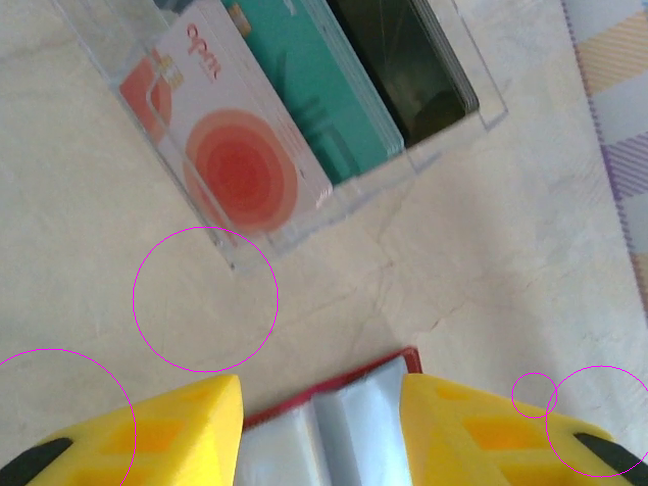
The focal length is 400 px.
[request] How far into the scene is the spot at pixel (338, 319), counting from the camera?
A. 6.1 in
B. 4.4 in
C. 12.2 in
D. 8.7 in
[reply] D. 8.7 in
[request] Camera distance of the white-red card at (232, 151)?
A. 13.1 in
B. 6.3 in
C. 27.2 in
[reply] B. 6.3 in
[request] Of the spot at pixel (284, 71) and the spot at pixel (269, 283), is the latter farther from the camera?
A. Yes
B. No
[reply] A. Yes
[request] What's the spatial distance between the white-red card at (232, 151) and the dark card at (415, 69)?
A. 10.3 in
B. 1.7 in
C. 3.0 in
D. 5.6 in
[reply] C. 3.0 in
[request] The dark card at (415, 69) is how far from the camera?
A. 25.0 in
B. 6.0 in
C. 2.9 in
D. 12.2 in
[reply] B. 6.0 in
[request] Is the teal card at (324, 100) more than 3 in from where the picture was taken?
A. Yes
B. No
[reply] A. Yes
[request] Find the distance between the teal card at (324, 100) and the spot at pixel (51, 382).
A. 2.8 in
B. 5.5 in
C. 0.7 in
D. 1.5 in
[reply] B. 5.5 in
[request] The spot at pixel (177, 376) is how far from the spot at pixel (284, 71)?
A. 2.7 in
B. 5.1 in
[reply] B. 5.1 in
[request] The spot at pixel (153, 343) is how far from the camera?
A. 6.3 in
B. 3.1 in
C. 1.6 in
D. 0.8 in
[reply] A. 6.3 in
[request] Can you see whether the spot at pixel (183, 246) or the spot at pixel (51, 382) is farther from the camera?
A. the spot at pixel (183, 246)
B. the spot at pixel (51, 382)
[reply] A. the spot at pixel (183, 246)
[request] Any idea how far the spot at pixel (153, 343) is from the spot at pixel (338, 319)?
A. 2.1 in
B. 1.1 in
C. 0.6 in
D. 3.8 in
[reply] D. 3.8 in
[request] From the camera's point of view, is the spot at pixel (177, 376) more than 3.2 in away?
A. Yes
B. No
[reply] A. Yes
